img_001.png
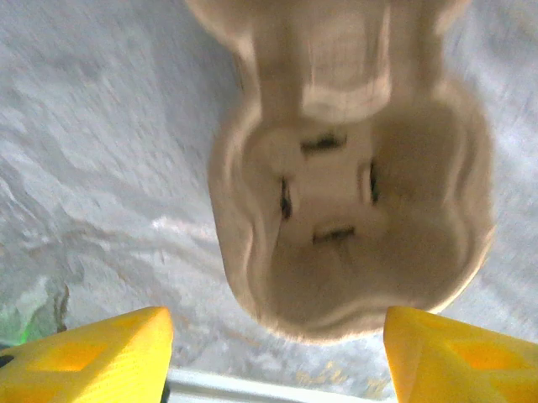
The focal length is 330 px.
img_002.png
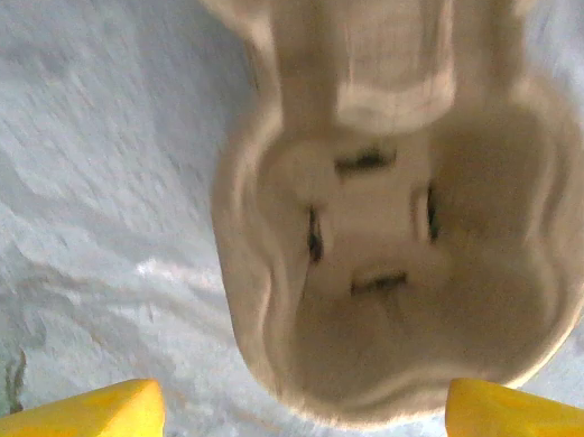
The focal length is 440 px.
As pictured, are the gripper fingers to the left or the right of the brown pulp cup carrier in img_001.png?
left
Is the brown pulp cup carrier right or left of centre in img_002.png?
right
